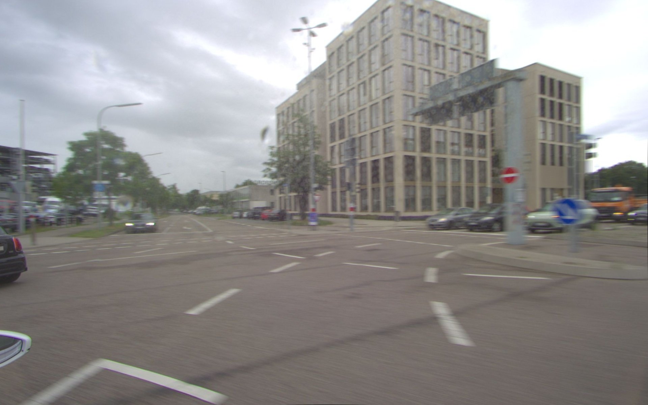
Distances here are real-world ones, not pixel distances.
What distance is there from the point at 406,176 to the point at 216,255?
109 ft

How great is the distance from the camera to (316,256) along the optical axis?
32.4ft

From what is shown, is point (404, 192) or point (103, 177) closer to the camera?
point (103, 177)

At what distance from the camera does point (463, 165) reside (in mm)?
44498

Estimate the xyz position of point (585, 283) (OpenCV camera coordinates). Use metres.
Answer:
(5.01, 1.37, 6.36)

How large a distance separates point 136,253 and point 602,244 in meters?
16.4

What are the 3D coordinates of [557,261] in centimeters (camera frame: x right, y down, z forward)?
(542, 117, 770)

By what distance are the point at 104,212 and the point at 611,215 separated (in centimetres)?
5977

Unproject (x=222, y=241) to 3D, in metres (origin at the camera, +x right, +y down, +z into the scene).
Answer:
(-4.87, 1.49, 15.78)

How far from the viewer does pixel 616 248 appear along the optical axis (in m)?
10.9

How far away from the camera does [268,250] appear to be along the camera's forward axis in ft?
38.2

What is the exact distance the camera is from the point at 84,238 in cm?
1955

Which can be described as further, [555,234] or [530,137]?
[530,137]

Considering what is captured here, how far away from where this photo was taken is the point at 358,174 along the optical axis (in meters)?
46.4

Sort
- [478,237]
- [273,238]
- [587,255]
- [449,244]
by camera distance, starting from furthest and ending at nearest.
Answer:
1. [273,238]
2. [478,237]
3. [449,244]
4. [587,255]

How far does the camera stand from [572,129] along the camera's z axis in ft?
191

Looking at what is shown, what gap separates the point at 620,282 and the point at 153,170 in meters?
55.4

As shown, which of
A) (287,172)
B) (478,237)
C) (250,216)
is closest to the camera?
(478,237)

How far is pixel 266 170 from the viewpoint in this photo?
1432 inches

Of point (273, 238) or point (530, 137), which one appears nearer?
point (273, 238)

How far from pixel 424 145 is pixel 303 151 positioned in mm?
16552

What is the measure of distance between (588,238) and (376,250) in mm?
8331

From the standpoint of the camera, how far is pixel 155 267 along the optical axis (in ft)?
27.3
